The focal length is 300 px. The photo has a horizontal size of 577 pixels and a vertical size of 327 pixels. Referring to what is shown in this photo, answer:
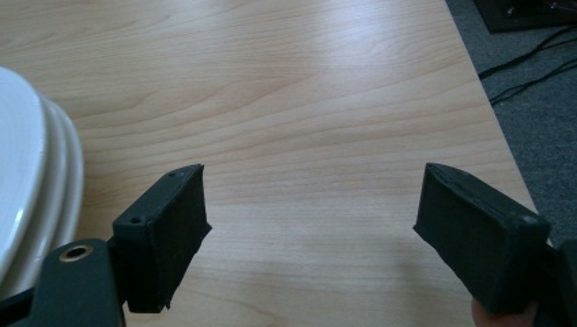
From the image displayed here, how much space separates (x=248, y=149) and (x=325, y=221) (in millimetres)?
58

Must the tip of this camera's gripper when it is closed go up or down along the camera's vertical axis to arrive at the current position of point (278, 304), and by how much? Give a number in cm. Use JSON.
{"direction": "down", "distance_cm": 4.7}

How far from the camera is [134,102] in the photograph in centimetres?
19.9

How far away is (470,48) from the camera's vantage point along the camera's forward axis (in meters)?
1.074

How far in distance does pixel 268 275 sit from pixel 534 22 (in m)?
1.399

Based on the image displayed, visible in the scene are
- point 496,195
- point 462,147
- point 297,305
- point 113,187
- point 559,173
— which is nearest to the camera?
point 496,195

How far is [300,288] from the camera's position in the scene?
0.388 ft

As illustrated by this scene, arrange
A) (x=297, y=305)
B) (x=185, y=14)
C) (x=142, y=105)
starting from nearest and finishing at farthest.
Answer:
(x=297, y=305)
(x=142, y=105)
(x=185, y=14)

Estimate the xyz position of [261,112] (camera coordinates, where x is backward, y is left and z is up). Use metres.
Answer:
(-0.173, 0.015, 0.030)

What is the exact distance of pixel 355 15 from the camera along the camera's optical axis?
0.209m

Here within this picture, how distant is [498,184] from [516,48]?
1230 millimetres

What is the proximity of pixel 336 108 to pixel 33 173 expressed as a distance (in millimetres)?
138

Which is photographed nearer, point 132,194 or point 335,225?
point 335,225

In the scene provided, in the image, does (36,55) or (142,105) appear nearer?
(142,105)

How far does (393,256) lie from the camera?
0.119m

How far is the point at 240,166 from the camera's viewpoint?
155mm

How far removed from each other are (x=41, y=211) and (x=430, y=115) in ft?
0.575

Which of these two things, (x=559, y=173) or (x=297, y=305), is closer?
(x=297, y=305)

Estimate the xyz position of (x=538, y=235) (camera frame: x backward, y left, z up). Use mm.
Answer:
(-60, -51, -14)

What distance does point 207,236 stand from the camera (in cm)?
13.7

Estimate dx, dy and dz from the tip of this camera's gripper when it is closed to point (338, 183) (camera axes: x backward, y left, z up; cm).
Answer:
(-2.9, -1.5, -0.1)

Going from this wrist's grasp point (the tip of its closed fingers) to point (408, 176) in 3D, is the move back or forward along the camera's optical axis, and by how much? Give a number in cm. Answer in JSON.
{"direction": "forward", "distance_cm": 2.5}

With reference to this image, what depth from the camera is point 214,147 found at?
0.165m

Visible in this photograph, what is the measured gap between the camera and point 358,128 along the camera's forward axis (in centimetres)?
15.6

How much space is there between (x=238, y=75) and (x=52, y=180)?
120 mm

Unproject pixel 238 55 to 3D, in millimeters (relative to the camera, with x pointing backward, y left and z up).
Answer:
(-207, 34, 77)

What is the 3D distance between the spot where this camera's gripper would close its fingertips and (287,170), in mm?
38
